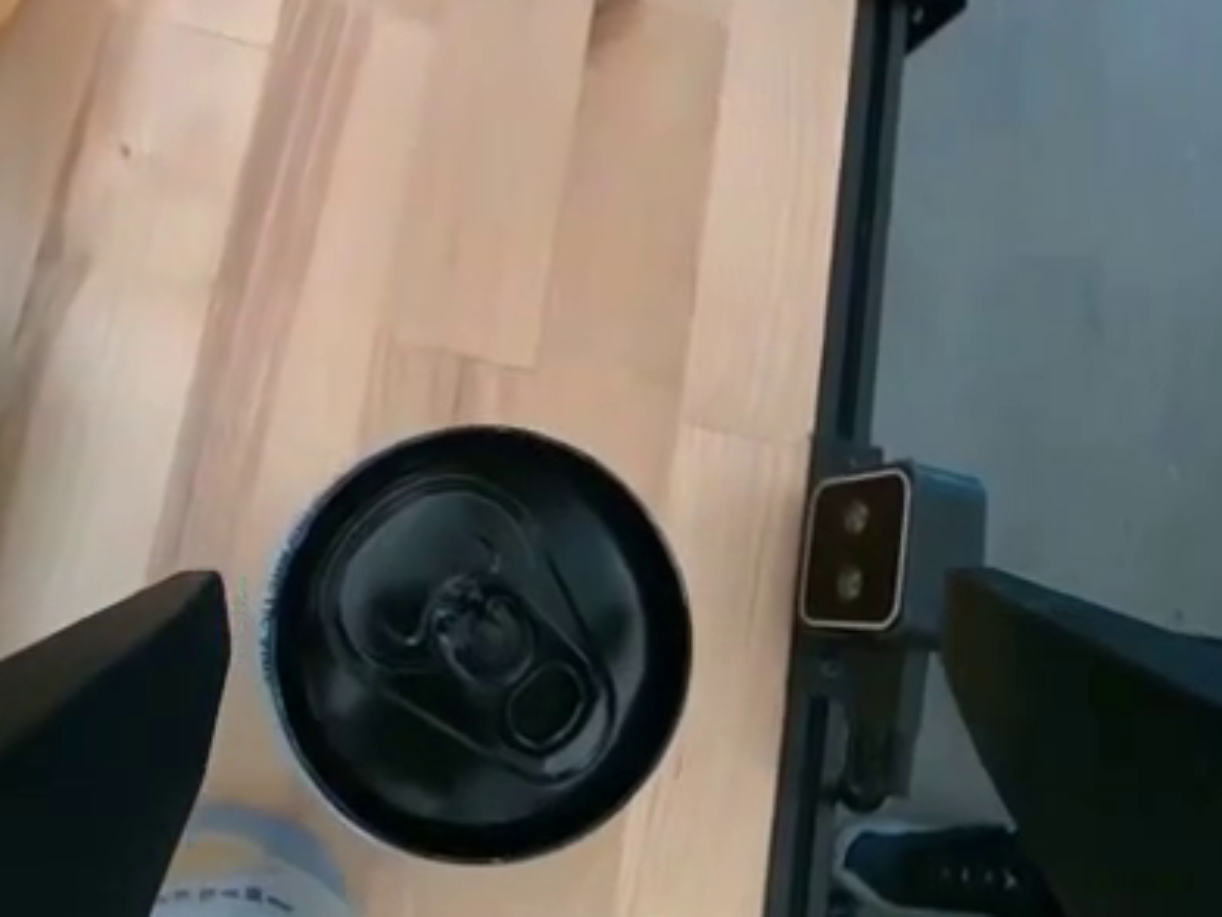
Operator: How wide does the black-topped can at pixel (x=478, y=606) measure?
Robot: 0.053 metres
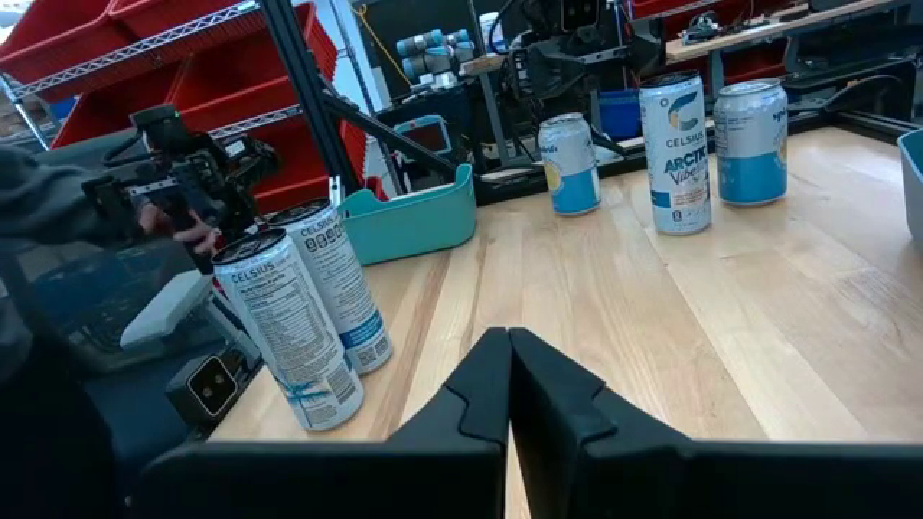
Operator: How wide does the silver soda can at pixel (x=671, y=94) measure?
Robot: 0.058 metres
